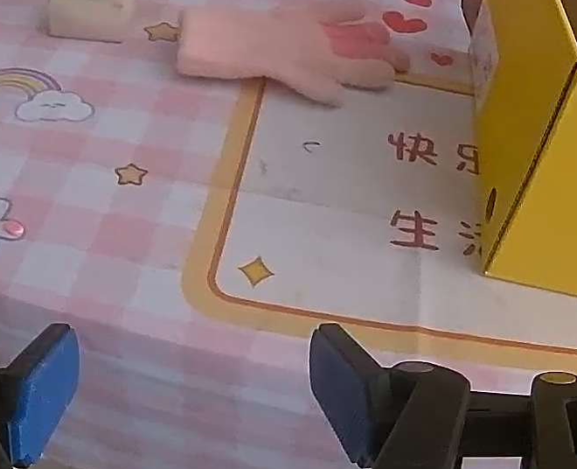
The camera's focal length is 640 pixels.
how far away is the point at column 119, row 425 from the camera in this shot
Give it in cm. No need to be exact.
31
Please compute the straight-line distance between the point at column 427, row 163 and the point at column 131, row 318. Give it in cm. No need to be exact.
18
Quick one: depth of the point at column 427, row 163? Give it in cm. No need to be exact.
35
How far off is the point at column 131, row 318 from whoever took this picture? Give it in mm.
257
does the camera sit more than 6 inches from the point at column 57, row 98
Yes
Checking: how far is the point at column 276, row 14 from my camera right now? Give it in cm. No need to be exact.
41
